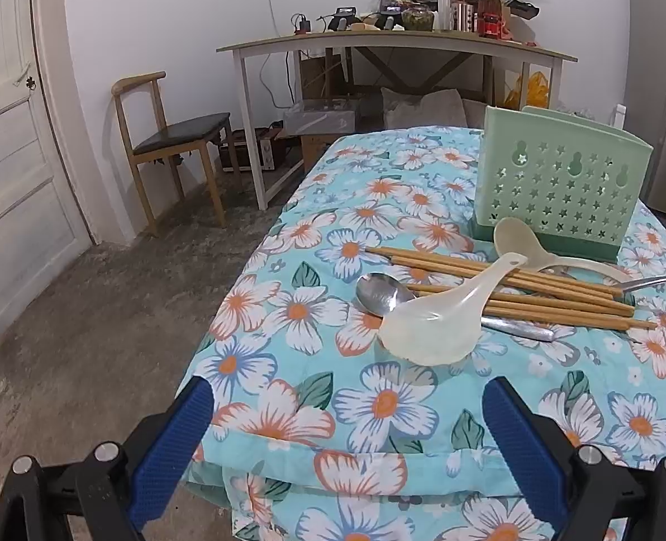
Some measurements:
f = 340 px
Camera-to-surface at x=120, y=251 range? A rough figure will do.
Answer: about 1315 millimetres
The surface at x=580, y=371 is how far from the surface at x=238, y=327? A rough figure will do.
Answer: about 262 millimetres
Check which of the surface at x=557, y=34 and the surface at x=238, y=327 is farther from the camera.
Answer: the surface at x=557, y=34
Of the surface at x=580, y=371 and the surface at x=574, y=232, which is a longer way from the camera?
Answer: the surface at x=574, y=232
